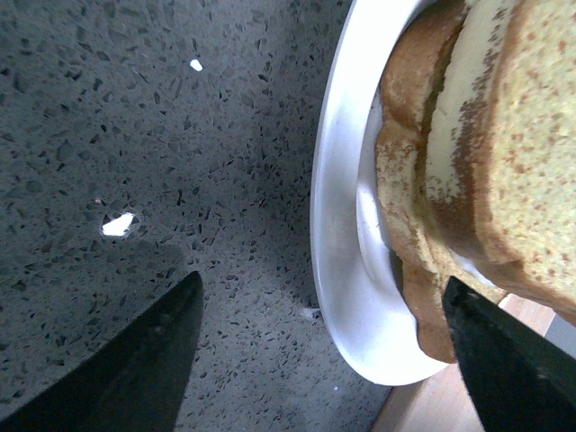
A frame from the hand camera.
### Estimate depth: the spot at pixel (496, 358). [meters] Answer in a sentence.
The range from the camera to the spot at pixel (496, 358) is 0.079 meters.

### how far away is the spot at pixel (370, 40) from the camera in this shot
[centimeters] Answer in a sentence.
The distance from the camera to the spot at pixel (370, 40) is 8.9 centimeters.

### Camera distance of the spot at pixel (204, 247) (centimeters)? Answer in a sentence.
The z-distance from the camera to the spot at pixel (204, 247) is 10.8 centimeters.

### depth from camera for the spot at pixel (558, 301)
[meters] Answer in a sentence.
The range from the camera to the spot at pixel (558, 301) is 0.114 meters.

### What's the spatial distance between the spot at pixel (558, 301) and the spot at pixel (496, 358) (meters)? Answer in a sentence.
The direct distance between the spot at pixel (558, 301) and the spot at pixel (496, 358) works out to 0.054 meters.

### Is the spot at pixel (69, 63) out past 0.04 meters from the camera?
yes

